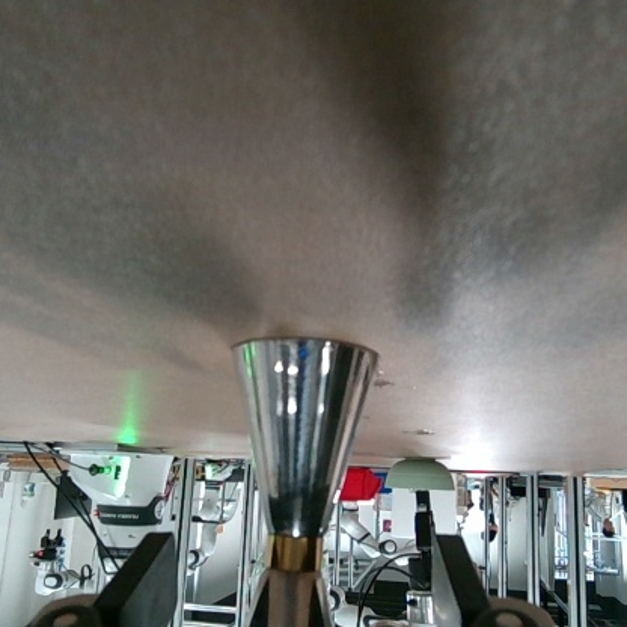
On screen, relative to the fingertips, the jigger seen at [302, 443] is higher.
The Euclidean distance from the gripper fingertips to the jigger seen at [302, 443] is 43 mm.
